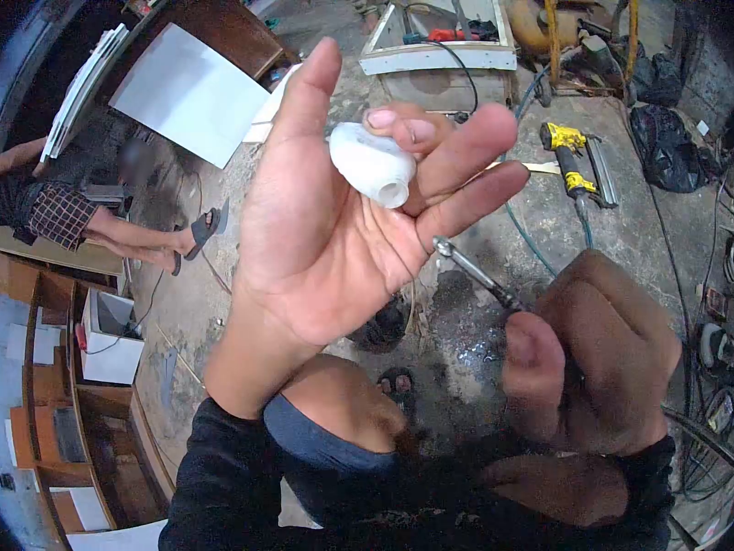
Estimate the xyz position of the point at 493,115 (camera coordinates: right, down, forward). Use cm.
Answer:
(34.8, -44.6, 63.2)

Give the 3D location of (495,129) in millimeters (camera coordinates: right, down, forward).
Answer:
(348, -401, 638)

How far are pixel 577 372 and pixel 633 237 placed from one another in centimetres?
61.6

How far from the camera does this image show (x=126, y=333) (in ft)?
4.436

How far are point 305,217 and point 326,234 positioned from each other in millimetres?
17

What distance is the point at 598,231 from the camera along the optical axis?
18.55 inches

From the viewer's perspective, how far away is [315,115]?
10.1 centimetres

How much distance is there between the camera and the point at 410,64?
1.758 ft

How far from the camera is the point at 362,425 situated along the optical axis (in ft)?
0.803

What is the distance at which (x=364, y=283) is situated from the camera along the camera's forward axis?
12.3 centimetres

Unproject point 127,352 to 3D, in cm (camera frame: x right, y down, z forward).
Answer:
(-135.7, 42.4, 111.8)

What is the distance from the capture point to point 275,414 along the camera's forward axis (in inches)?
9.07

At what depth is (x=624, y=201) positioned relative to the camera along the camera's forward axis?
0.443 m

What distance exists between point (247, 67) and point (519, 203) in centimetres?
134.8

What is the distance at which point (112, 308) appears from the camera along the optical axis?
56.59 inches

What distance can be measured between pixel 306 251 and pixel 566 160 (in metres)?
0.706
